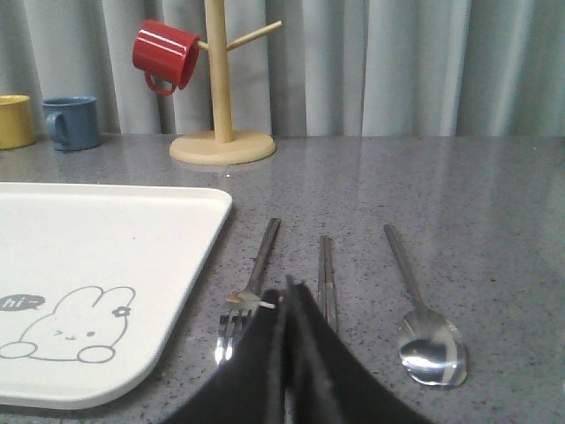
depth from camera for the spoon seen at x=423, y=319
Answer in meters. 0.264
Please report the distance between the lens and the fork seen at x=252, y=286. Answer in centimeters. 29.7
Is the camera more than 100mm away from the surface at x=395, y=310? yes
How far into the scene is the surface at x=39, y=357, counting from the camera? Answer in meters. 0.243
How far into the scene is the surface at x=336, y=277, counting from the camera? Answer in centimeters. 31.2
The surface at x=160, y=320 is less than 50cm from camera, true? yes
